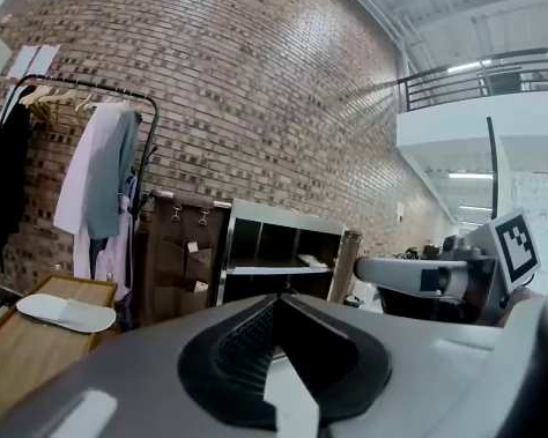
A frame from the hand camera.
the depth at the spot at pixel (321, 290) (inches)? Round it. 46 inches.
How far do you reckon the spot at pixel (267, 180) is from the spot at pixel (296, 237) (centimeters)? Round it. 52 centimeters.
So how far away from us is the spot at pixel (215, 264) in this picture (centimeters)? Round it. 71 centimeters.
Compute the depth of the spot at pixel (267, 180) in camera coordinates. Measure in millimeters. 1338 millimeters.
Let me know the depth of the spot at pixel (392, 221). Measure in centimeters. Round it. 254 centimeters.
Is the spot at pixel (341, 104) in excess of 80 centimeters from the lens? Yes.
